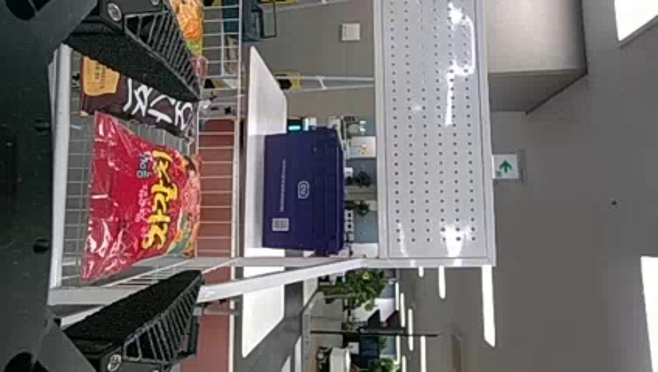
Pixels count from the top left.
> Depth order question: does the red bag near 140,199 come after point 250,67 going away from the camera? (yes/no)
No
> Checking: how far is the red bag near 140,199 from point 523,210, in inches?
I get 127 in.
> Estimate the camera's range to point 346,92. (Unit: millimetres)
Estimated at 2421 mm.
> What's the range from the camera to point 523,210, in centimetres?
Looks like 298 cm.
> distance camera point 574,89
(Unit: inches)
Approximately 90 in.
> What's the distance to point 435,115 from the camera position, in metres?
I'd estimate 0.58 m.
